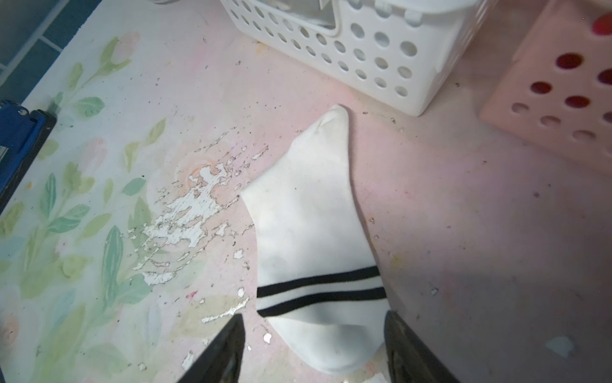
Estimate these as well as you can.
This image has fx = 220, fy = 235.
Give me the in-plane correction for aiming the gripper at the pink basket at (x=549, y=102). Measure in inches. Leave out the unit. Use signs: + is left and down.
-4.5, -3.2
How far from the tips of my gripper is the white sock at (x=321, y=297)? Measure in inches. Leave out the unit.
1.9
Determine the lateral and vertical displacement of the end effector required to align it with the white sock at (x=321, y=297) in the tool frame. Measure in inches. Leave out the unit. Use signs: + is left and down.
-0.3, 1.1
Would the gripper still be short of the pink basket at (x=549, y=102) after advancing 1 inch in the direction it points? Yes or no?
yes
